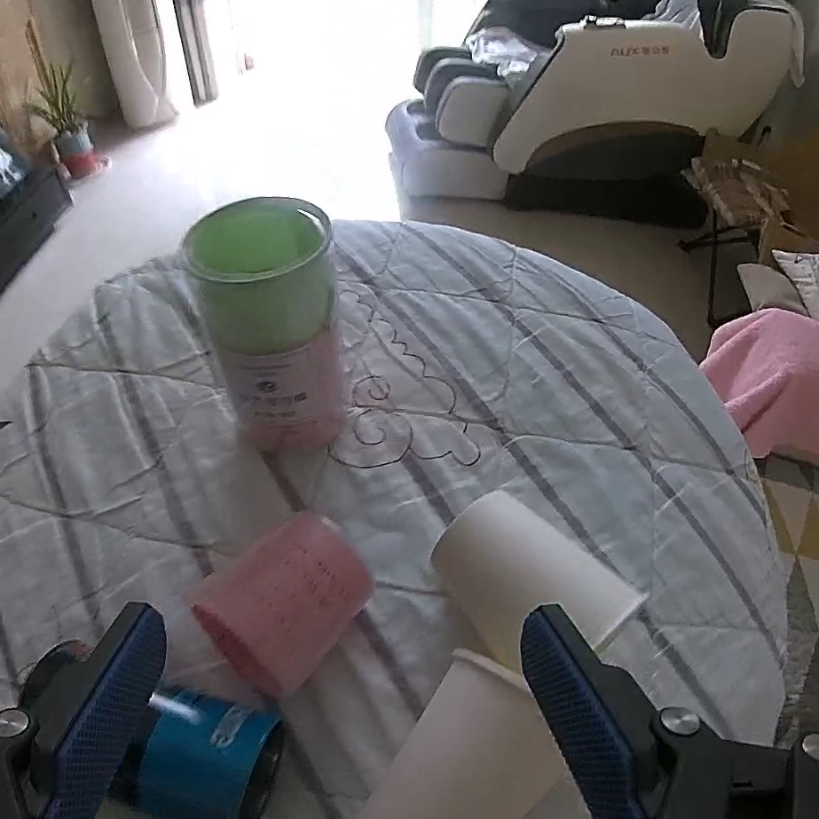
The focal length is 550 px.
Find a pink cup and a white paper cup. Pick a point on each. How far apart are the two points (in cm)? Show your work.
Pink cup: pixel (284, 601), depth ~ 21.5 cm
White paper cup: pixel (481, 757), depth ~ 17.5 cm
Offset in the image plane ~ 9.0 cm
Depth offset = 21.5 - 17.5 = 4.0 cm
Total distance = sqrt(offset in the image plane**2 + depth offset**2) = sqrt(9.0**2 + 4.0**2) = 9.8 cm
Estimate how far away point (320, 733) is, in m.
0.235
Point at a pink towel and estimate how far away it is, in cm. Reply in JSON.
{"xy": [801, 385], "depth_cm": 53.9}
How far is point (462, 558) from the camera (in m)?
0.234
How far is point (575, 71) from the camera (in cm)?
106.9
